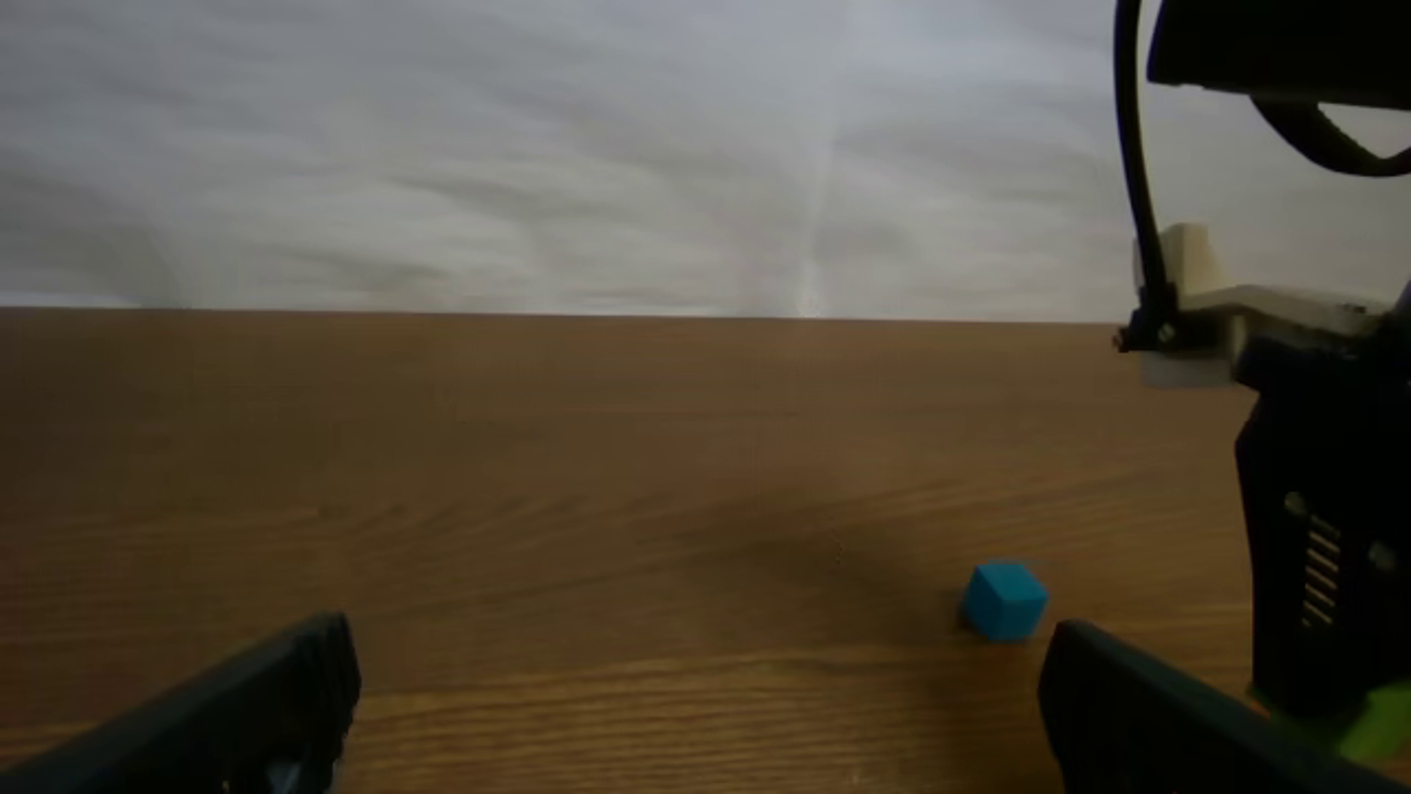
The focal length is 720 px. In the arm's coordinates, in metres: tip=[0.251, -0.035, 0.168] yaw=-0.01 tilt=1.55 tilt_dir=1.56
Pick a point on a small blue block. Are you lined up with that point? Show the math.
Small blue block: at (1006, 596)
Where the gripper would land if lowered straight down: below the picture
Offset right in the picture ≈ 0.155 m
Offset up in the picture ≈ 0.198 m
Picture right, in the arm's axes = (cos(yaw), sin(yaw)) = (cos(-0.01), sin(-0.01)) = (1.000, -0.010)
Picture up, in the arm's axes = (-sin(yaw), cos(yaw)) = (0.010, 1.000)
Move = offset right · picture right + offset up · picture up = 0.155 · (1.000, -0.010) + 0.198 · (0.010, 1.000) = (0.157, 0.196) m
New position = tip + move = (0.251, -0.035) + (0.157, 0.196) = (0.408, 0.161) m
Length of the move = √(0.157² + 0.196²) = 0.251 m
Lined up (within 0.02 m)? 0.251 ≥ 0.02, so no
